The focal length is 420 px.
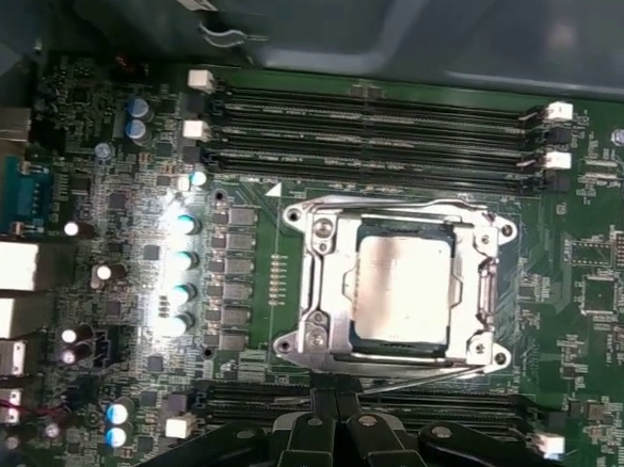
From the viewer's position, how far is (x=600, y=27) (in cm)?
14.0

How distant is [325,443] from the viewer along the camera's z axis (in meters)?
0.101

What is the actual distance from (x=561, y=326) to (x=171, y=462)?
174 millimetres

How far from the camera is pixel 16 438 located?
161 mm

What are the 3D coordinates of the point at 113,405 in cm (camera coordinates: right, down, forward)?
(-7.9, 6.9, 16.7)

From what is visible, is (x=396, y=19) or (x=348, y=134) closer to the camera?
(x=396, y=19)

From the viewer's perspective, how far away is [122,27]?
6.16 inches

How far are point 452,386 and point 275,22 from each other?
0.165 meters

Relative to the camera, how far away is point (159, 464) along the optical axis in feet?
0.286

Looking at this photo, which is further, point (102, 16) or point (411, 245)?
point (411, 245)

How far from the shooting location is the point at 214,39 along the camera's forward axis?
0.164m

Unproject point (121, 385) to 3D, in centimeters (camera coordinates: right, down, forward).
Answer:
(-8.0, 6.4, 17.6)

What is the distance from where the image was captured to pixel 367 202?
18.3cm

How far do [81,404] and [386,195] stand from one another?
15.0 cm

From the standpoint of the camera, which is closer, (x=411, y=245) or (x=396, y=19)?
(x=396, y=19)

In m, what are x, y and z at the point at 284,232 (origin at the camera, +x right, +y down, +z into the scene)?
(-0.012, 0.000, 0.183)

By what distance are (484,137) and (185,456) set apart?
168 mm

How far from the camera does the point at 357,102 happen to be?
0.184 meters

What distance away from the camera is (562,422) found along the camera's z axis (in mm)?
169

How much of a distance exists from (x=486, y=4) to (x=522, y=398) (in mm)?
157

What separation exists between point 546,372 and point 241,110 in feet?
0.582
